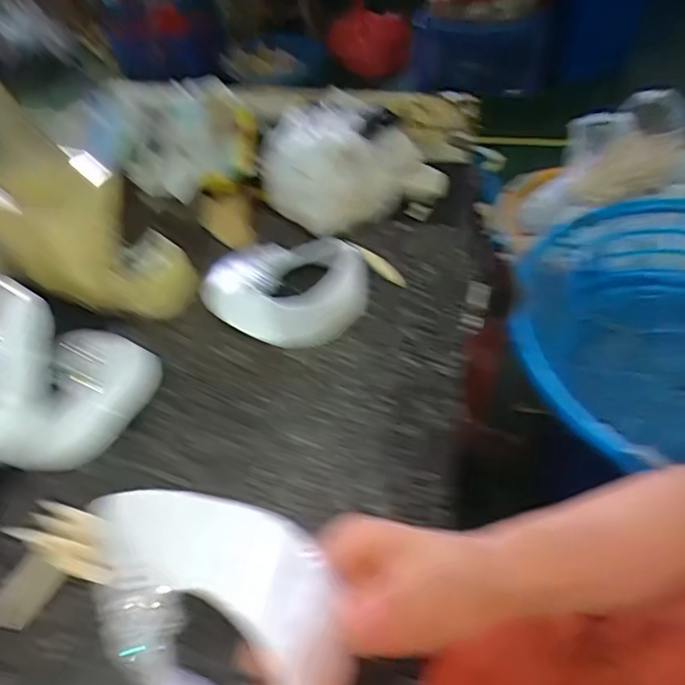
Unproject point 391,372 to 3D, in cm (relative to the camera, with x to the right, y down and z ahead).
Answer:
(4.4, 2.8, 47.6)

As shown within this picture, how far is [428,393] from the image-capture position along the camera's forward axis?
17.86 inches

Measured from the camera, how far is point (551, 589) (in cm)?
29.3

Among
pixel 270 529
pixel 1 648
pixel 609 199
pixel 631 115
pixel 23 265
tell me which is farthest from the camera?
pixel 609 199

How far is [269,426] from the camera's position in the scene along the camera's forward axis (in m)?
0.448

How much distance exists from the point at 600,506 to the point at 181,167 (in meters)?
0.598

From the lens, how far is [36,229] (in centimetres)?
50.0

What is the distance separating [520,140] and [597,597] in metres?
1.626

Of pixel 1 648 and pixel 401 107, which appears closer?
pixel 1 648

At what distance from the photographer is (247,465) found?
0.425 metres

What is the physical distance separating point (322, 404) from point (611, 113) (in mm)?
1003

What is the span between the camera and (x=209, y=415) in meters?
0.461

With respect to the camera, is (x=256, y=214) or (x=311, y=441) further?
(x=256, y=214)

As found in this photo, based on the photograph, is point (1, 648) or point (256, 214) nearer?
point (1, 648)

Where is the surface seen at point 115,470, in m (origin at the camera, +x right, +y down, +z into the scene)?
(-0.187, 0.105, 0.432)

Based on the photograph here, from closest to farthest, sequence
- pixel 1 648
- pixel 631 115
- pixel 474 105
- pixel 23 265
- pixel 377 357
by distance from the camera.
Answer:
1. pixel 1 648
2. pixel 377 357
3. pixel 23 265
4. pixel 474 105
5. pixel 631 115

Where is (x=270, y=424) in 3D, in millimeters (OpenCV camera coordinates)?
(-62, 70, 449)

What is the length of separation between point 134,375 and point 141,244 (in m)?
0.141

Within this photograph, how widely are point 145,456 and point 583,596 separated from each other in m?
0.336

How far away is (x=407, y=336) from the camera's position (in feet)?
1.635

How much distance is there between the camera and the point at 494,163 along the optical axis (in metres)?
0.916

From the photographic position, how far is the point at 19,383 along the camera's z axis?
1.329 ft

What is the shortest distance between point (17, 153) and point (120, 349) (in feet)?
0.672
